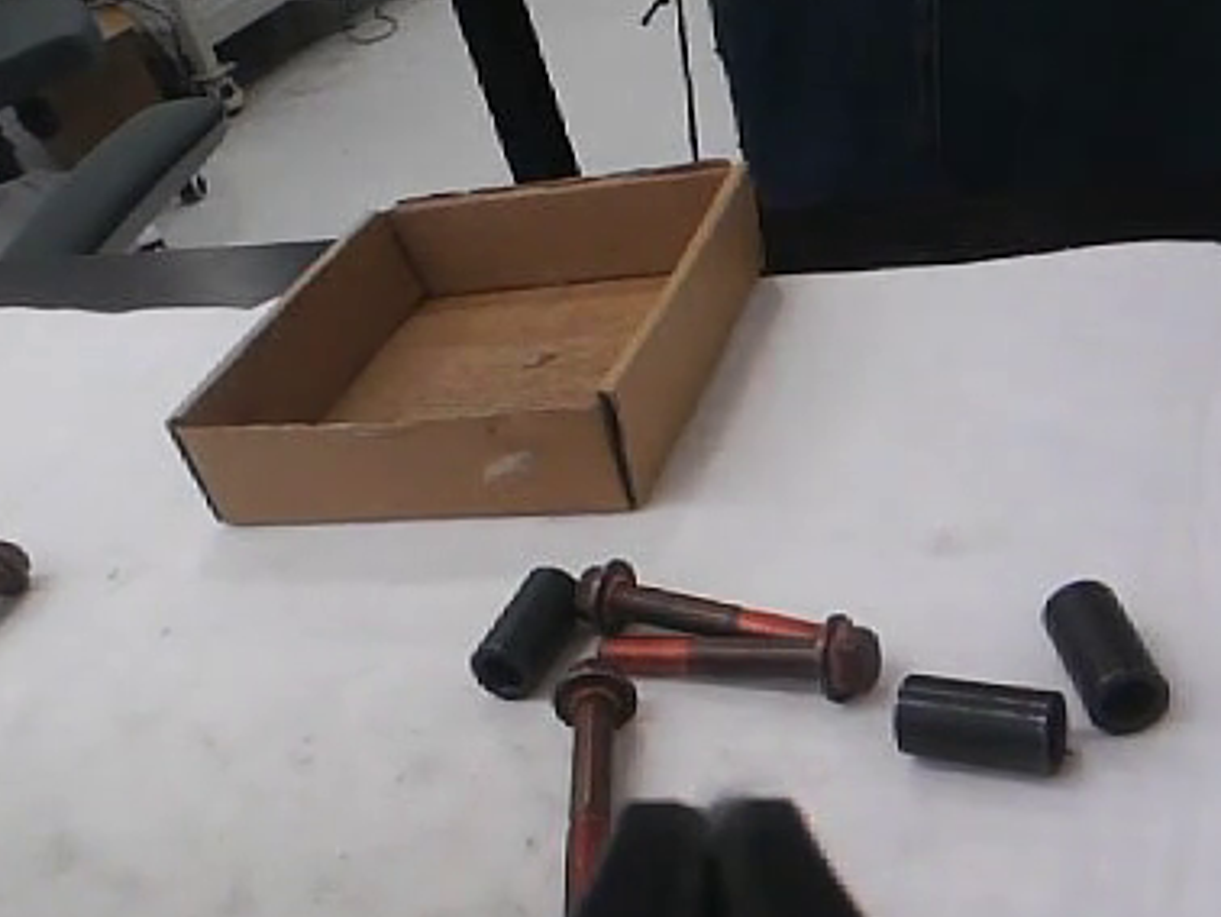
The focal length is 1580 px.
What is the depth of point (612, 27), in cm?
336.7
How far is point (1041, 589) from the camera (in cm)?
38.7
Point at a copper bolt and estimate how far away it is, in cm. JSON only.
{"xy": [844, 660], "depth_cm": 36.3}
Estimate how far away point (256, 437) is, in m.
0.483
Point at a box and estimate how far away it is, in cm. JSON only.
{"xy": [499, 353], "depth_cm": 56.7}
